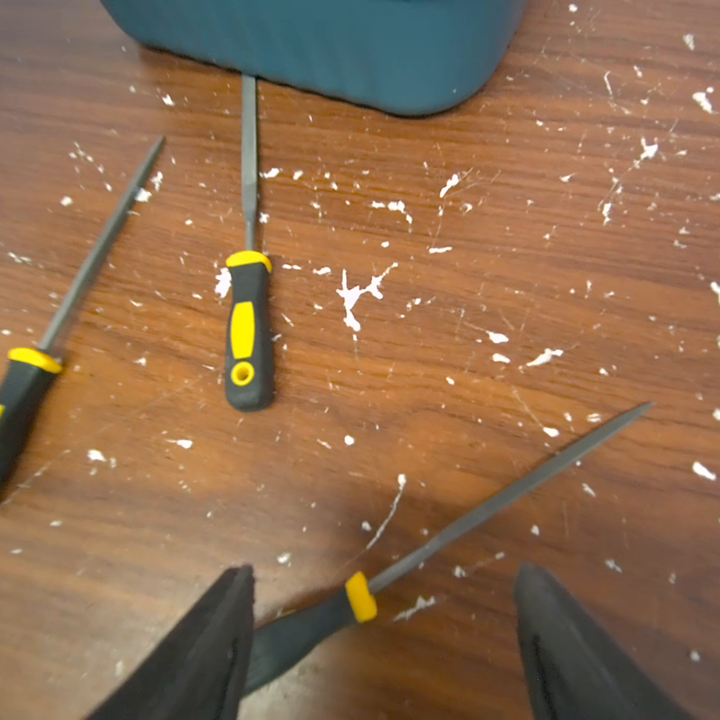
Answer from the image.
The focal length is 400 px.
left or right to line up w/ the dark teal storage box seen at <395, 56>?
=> Should be right.
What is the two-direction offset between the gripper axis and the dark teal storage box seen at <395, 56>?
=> You'd move 1.4 cm right and 11.8 cm up.
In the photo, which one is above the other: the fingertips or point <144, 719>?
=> The fingertips appear above point <144, 719> in the photo.
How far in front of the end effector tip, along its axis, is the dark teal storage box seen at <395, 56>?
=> 13.9 cm forward.
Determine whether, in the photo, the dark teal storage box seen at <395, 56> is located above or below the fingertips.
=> In the photo, the dark teal storage box seen at <395, 56> is above the fingertips.
